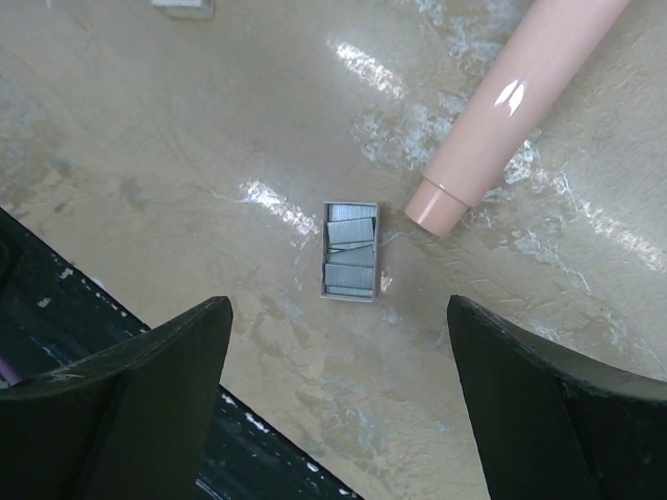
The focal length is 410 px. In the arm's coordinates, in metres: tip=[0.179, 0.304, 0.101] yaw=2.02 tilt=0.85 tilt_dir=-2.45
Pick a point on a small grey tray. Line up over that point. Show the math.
Small grey tray: at (337, 210)
Going straight down, the gripper lands at: (375, 281)
Offset right in the image ≈ -0.022 m
Offset up in the image ≈ 0.039 m
Image right, in the arm's axes = (cos(yaw), sin(yaw)) = (cos(2.02), sin(2.02)) = (-0.434, 0.901)
Image up, in the arm's axes = (-sin(yaw), cos(yaw)) = (-0.901, -0.434)
Move = offset right × image right + offset up × image up = -0.022 × (-0.434, 0.901) + 0.039 × (-0.901, -0.434) = (-0.026, -0.037) m
New position = tip + move = (0.179, 0.304) + (-0.026, -0.037) = (0.153, 0.267) m
Distance to move = √((-0.026)² + (-0.037)²) = 0.045 m
Lined up to begin with (within 0.02 m)? 0.045 ≥ 0.02, so no
